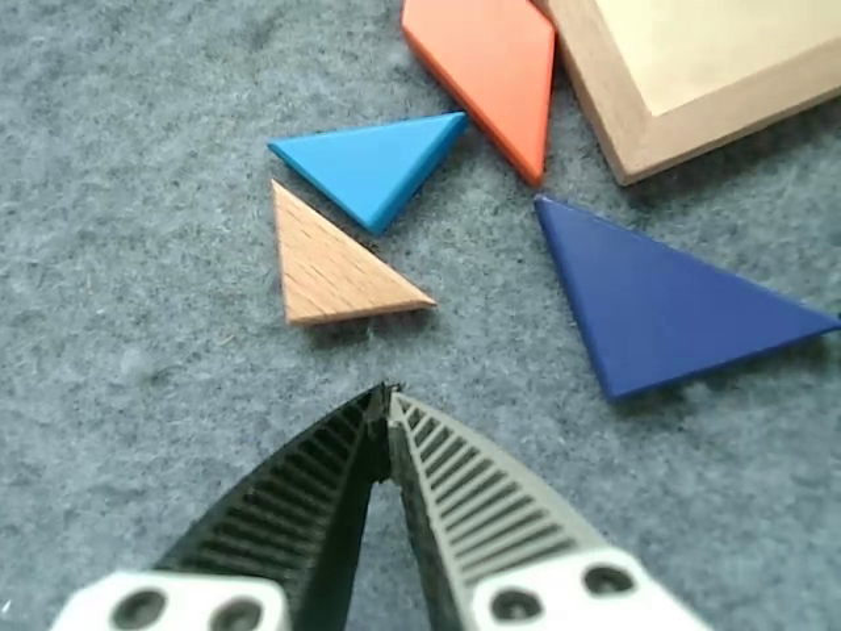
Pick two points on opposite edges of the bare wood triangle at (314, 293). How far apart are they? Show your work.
Real size: about 2.3 cm
Edge pixels: (293, 323), (354, 241)
Size in pixels = sqrt((354 - 293)^2 + (323 - 241)^2) = 102 px
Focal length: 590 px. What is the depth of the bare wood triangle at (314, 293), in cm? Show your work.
Depth = focal length * real size / size in pixels = 590 * 2.3 / 102 = 13.3 cm
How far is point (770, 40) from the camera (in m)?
0.130
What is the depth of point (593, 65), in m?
0.129
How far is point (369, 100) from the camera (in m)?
0.146
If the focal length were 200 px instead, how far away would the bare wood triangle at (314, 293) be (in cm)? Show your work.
Depth = focal length * real size / size in pixels = 200 * 2.3 / 102 = 4.5 cm
